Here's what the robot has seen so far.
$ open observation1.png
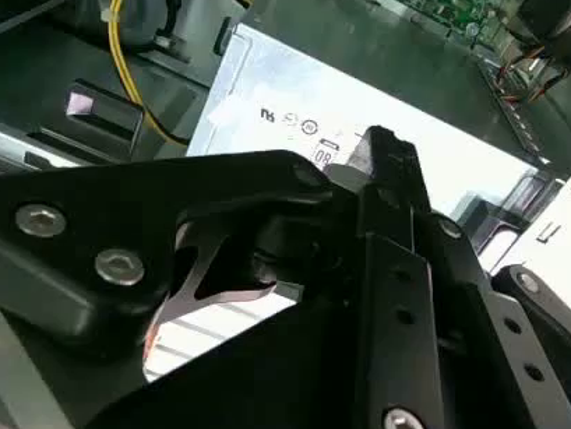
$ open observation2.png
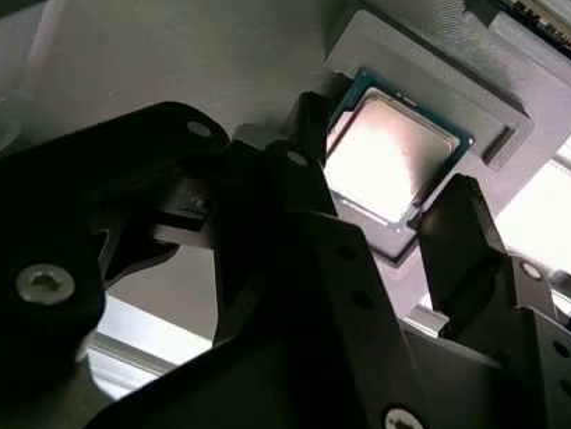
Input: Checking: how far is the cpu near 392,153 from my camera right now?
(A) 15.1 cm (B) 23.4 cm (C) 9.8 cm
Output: A
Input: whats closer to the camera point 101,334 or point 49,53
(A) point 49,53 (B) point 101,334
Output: A
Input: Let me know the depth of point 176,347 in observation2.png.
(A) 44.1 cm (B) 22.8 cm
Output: B
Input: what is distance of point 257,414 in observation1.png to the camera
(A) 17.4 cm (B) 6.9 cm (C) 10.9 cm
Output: B
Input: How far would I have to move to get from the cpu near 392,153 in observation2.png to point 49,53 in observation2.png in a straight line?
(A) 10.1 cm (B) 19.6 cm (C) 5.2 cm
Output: A
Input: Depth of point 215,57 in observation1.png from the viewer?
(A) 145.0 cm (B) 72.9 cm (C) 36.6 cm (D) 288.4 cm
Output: C
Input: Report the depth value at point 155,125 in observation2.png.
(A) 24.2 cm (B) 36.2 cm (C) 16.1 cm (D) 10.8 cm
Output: D
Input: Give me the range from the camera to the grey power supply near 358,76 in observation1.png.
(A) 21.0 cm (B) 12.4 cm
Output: A
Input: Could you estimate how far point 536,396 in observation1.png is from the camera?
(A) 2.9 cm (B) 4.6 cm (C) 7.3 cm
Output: C
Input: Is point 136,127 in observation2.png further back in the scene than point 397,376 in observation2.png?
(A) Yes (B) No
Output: A
